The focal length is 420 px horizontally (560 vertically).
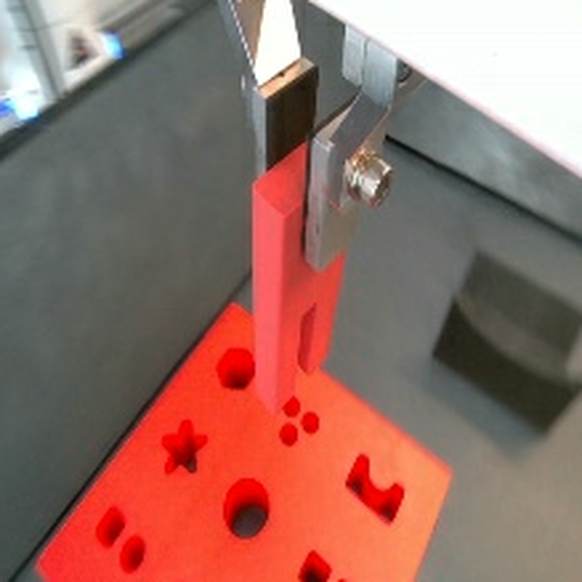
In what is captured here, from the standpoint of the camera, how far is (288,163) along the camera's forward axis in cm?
13.7

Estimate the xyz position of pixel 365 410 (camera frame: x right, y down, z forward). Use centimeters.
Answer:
(6.4, 7.7, 35.9)

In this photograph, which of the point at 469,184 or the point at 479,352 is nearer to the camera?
the point at 479,352

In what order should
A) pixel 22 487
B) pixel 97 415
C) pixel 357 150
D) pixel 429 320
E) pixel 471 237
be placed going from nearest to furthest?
pixel 357 150
pixel 22 487
pixel 97 415
pixel 429 320
pixel 471 237

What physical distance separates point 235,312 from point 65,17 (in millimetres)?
366

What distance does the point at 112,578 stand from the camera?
0.293 metres

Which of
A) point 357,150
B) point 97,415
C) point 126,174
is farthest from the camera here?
point 126,174

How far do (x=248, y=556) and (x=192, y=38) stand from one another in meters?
0.397

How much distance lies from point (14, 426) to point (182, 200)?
222mm

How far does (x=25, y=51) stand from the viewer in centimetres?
51.2

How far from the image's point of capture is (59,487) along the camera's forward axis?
357 millimetres

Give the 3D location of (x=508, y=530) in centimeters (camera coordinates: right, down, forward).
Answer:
(18.9, 15.6, 36.1)

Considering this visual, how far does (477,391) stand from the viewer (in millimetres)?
426

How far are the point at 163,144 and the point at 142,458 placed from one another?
23.8cm

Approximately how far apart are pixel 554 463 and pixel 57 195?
49.3cm

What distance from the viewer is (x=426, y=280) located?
1.630 ft

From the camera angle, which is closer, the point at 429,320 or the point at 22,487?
the point at 22,487

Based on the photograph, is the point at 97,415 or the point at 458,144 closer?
the point at 97,415

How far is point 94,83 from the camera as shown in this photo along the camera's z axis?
399 millimetres

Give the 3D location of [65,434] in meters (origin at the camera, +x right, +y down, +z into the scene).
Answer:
(-0.202, 0.096, 0.361)

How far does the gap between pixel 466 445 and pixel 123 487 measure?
0.310 meters

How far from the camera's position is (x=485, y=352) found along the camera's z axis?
39.6cm

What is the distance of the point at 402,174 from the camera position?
23.25 inches
